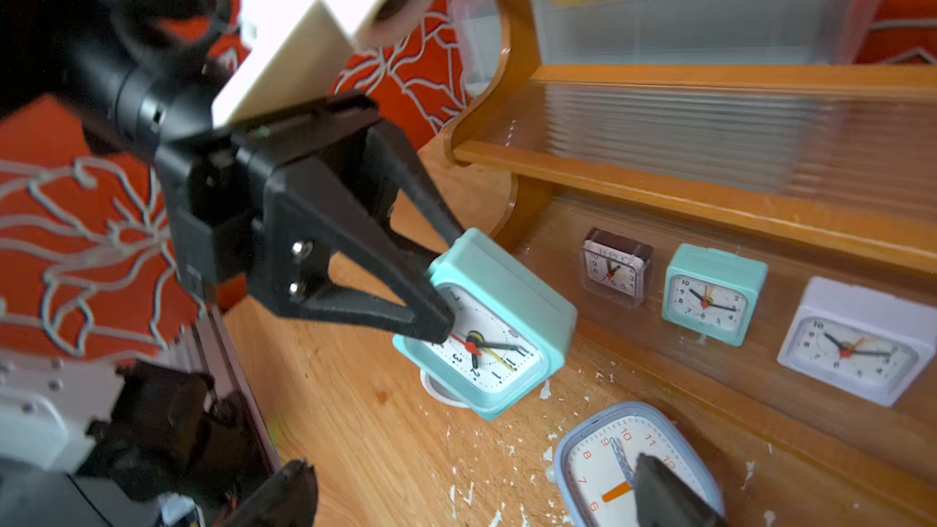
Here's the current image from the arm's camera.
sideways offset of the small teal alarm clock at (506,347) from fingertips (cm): right 1.2
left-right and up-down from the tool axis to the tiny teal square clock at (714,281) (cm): right 17.6; down 4.0
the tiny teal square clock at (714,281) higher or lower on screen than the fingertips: higher
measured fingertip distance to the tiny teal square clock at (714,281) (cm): 25.3
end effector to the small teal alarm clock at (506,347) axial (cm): 5.3
